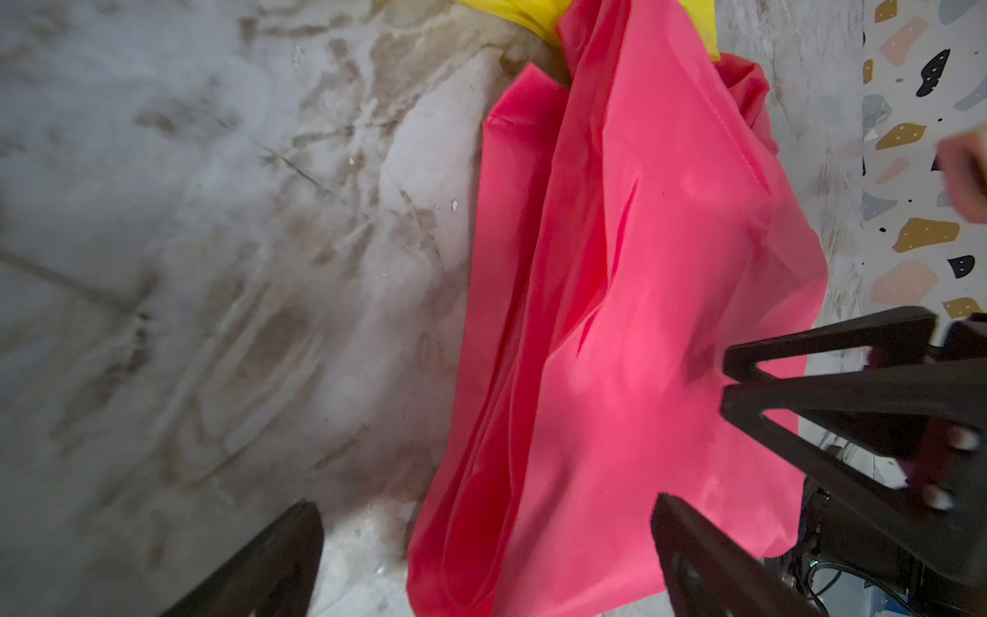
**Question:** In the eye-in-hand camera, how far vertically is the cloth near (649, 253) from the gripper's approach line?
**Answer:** Up: 4.9 cm.

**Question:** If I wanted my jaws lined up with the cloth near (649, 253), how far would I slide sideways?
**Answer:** Right: 6.2 cm.

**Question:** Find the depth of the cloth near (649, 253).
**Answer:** 13.3 cm.

